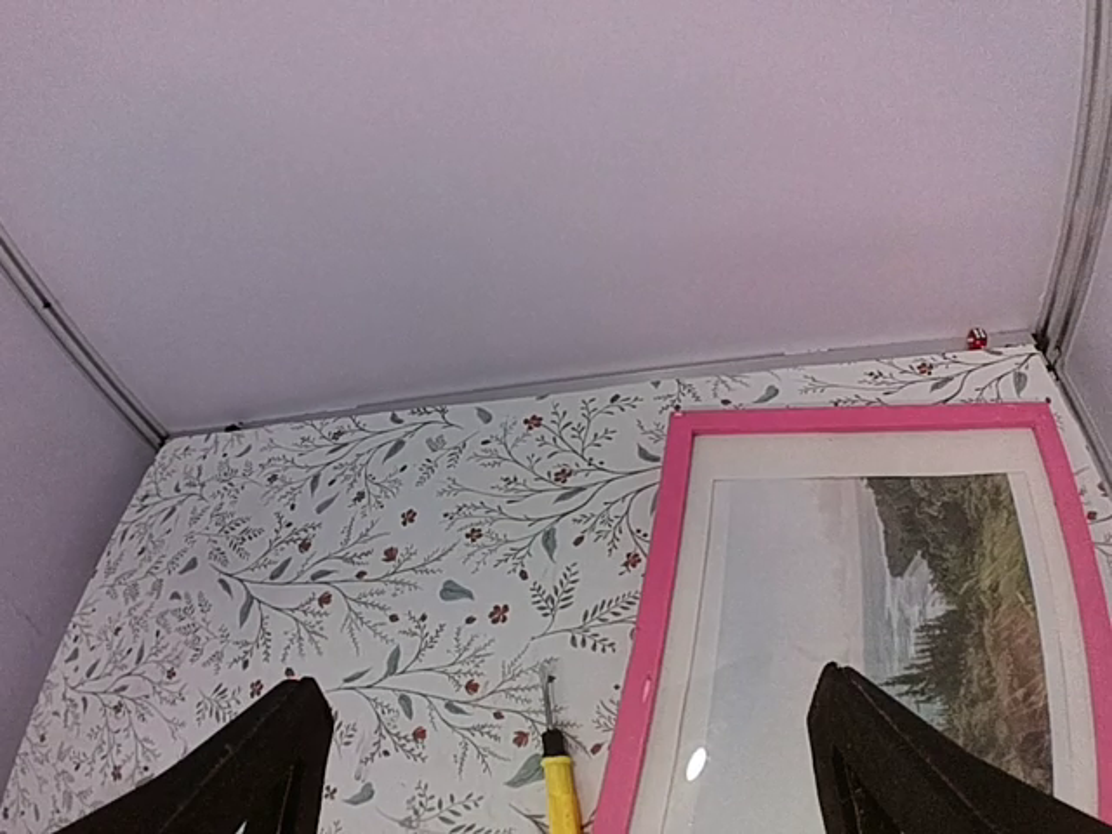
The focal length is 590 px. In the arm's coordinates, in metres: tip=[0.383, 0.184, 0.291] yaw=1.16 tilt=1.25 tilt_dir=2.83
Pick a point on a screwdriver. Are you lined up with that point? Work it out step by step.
Screwdriver: pixel (562, 798)
Where the gripper would land if lowered straight down: (701, 828)
Offset right in the image ≈ -0.080 m
Offset up in the image ≈ 0.026 m
Image right, in the arm's axes = (cos(yaw), sin(yaw)) = (cos(1.16), sin(1.16)) = (0.399, 0.917)
Image up, in the arm's axes = (-sin(yaw), cos(yaw)) = (-0.917, 0.399)
Move = offset right · image right + offset up · image up = -0.080 · (0.399, 0.917) + 0.026 · (-0.917, 0.399) = (-0.056, -0.063) m
Target = tip + move = (0.383, 0.184) + (-0.056, -0.063) = (0.327, 0.121) m
Distance to move = √((-0.056)² + (-0.063)²) = 0.084 m
Lined up (within 0.02 m)? 0.084 ≥ 0.02, so no
